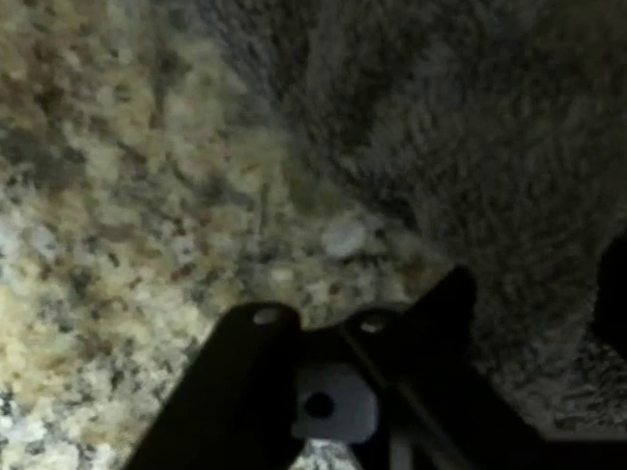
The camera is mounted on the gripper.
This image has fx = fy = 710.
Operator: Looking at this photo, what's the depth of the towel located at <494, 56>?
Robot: 127 millimeters from the camera.
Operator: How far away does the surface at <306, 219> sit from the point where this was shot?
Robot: Around 160 millimeters.
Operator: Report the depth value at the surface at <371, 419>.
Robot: About 120 millimeters from the camera.
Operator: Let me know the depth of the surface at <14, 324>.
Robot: Somewhere near 172 millimeters.
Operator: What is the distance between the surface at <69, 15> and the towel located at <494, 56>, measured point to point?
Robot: Approximately 86 millimeters.
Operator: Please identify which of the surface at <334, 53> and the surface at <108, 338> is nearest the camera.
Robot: The surface at <334, 53> is closer to the camera.
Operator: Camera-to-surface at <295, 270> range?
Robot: 164 millimeters from the camera.
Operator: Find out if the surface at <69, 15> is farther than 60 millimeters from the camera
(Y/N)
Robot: Y
